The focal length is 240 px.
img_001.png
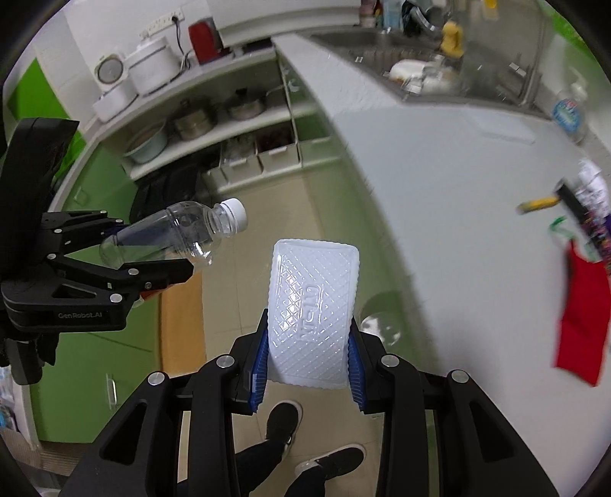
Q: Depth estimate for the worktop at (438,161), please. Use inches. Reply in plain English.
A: The image puts the worktop at (438,161) at a depth of 6.4 in.
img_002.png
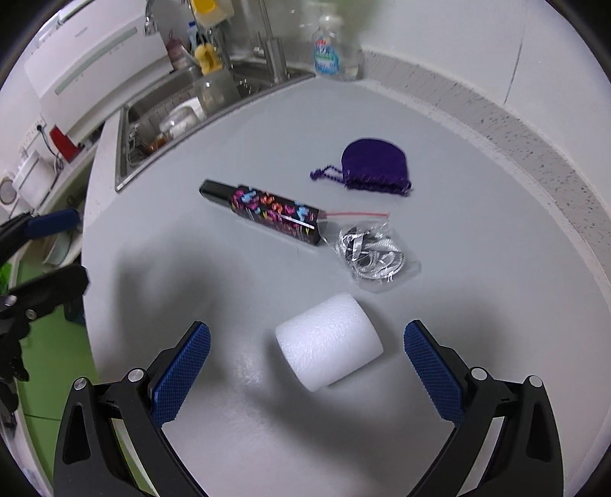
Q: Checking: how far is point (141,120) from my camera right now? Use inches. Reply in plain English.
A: Point (141,120) is at a depth of 16.5 in.
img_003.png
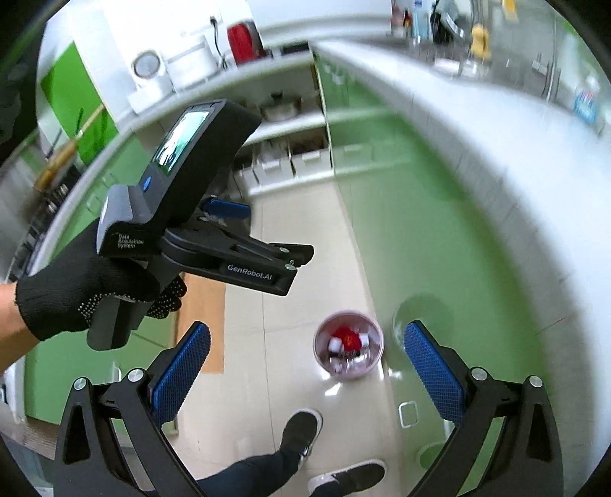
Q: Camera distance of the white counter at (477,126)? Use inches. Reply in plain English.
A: Looking through the camera, the white counter at (477,126) is about 4.6 in away.
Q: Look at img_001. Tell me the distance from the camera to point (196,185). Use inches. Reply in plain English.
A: In camera coordinates, point (196,185) has a depth of 36.2 in.
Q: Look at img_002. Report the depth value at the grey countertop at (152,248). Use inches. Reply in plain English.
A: The image puts the grey countertop at (152,248) at a depth of 7.9 in.
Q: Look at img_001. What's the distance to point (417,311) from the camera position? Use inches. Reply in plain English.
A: The range from the camera to point (417,311) is 4.8 in.
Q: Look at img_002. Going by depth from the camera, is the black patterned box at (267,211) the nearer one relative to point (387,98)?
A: Yes
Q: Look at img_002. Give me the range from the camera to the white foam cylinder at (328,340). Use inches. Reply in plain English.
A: The estimated depth of the white foam cylinder at (328,340) from the camera is 4.4 in.
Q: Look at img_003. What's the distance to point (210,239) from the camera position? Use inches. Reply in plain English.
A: In camera coordinates, point (210,239) has a depth of 5.1 in.
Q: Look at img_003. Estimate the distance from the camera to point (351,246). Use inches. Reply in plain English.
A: Along the camera's viewing axis, point (351,246) is 42.0 in out.
